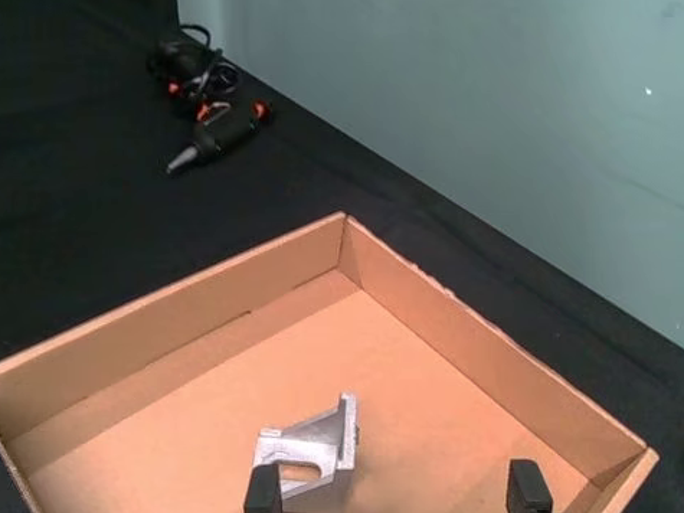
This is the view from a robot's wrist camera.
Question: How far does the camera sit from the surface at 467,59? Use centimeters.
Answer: approximately 69.4 cm

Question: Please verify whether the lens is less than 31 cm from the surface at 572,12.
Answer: no

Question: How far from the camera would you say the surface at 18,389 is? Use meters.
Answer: approximately 0.231 m

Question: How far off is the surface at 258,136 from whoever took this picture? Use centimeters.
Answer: approximately 46.2 cm

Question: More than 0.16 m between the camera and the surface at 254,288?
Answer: yes

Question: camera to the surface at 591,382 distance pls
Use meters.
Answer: approximately 0.313 m

